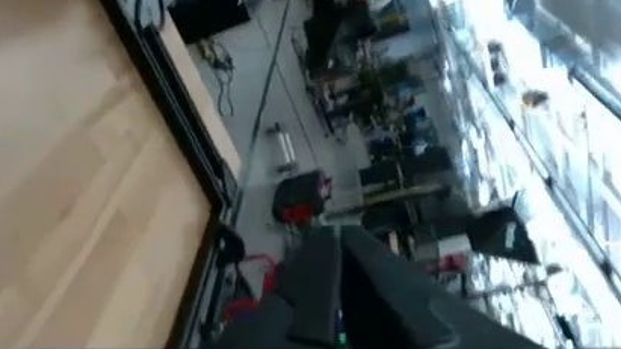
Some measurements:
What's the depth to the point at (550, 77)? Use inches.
About 179.2 in
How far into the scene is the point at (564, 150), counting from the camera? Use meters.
About 4.570 m
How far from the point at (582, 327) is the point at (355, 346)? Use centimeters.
About 503.5 cm
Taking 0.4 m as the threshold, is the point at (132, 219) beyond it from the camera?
Yes
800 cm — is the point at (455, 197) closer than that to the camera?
Yes
